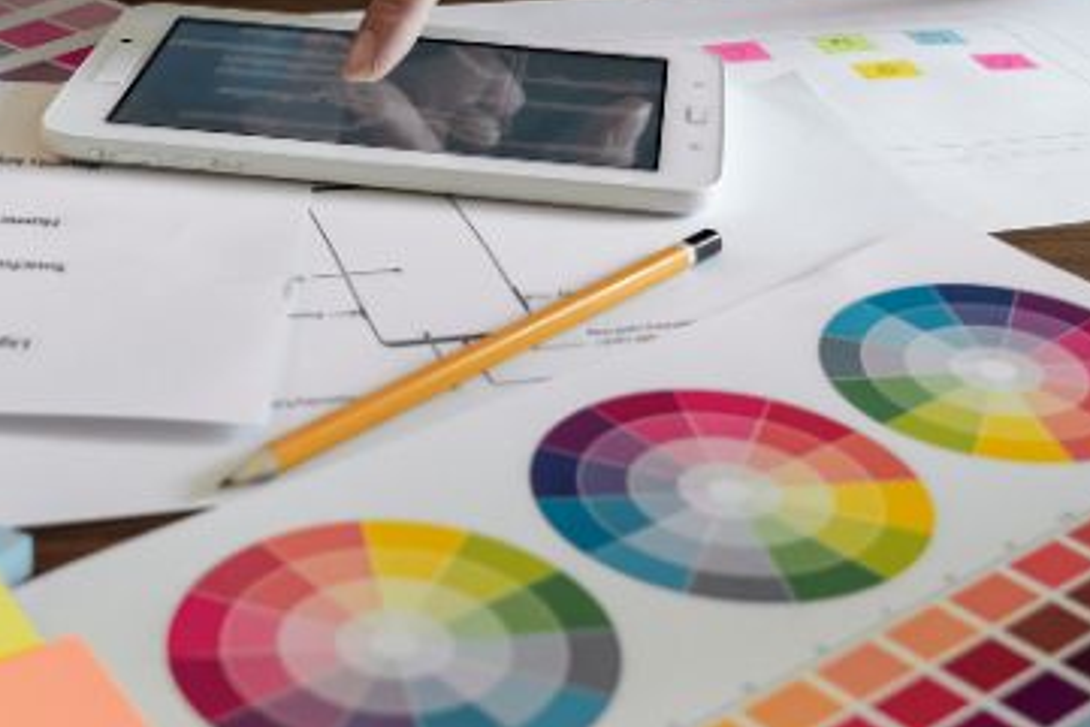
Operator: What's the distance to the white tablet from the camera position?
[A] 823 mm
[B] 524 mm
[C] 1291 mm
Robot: A
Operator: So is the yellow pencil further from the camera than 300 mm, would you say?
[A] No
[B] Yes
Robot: B
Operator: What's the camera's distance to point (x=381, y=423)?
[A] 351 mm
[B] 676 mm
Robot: B
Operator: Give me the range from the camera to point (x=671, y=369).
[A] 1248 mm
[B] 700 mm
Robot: B
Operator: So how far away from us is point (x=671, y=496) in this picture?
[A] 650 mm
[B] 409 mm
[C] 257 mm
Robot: A
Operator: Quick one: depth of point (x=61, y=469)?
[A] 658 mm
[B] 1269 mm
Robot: A
